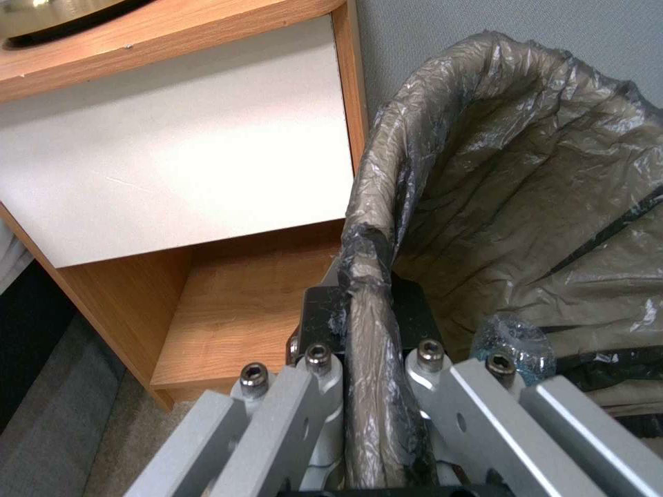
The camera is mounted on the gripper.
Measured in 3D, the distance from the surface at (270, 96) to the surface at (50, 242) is 11.7 inches.
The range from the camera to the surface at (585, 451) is 2.8 inches.
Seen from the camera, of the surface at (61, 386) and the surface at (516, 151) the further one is the surface at (61, 386).
